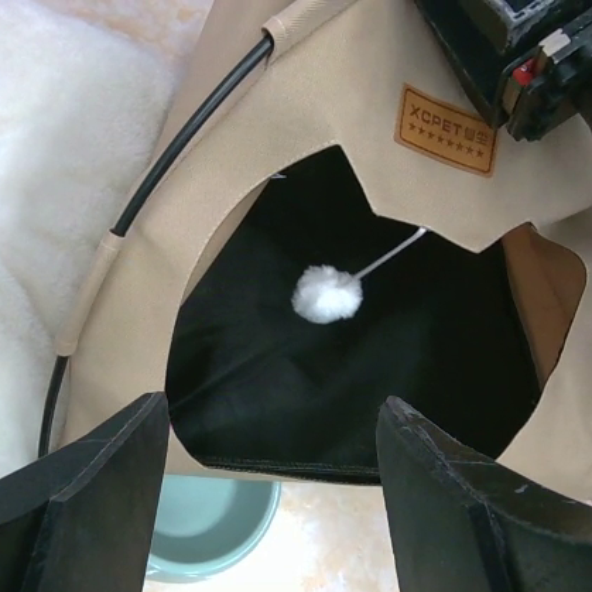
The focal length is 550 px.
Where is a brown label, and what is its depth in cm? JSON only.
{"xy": [445, 123], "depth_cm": 28.1}
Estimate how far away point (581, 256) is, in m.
0.314
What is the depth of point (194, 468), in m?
0.319
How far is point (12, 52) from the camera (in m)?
0.364
